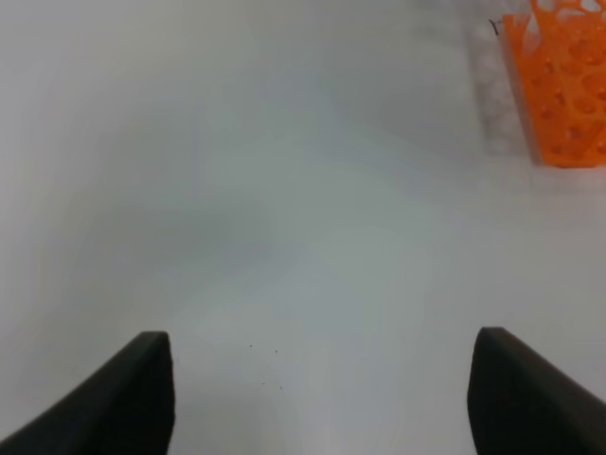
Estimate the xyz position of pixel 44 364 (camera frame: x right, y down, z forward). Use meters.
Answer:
(-0.162, 0.082, 0.358)

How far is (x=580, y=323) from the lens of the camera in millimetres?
375

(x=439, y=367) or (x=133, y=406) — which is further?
(x=439, y=367)

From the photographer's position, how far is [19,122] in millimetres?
433

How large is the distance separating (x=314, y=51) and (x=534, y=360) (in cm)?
40.1

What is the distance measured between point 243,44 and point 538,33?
223 mm

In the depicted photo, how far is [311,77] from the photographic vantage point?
17.90 inches

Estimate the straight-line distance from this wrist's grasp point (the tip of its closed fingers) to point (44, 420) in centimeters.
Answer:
5.7

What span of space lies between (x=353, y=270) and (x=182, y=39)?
23.9 centimetres

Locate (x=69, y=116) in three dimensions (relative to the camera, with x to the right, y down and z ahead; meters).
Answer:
(-0.179, -0.086, 0.436)

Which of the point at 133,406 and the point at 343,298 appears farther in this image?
the point at 343,298

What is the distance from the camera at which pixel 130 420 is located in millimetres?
97

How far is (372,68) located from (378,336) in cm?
21.7

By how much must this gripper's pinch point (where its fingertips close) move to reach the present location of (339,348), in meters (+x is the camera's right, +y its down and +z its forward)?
(0.017, 0.044, 0.241)

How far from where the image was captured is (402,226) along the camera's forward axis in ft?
1.317

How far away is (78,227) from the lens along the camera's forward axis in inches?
15.64

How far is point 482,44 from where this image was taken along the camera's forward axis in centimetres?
47.5

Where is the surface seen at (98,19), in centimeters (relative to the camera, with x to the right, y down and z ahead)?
(-17.3, -17.4, 47.7)

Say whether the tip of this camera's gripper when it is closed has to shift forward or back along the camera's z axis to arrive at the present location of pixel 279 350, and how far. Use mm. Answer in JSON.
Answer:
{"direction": "forward", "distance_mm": 240}

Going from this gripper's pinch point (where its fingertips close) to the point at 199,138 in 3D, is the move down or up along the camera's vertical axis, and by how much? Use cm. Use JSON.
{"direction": "up", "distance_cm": 9.9}

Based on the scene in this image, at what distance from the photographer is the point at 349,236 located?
397 mm

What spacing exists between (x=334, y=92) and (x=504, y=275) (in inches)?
7.38

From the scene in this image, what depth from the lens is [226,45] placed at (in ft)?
1.531

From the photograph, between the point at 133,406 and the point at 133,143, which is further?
the point at 133,143

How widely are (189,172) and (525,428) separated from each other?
0.349m
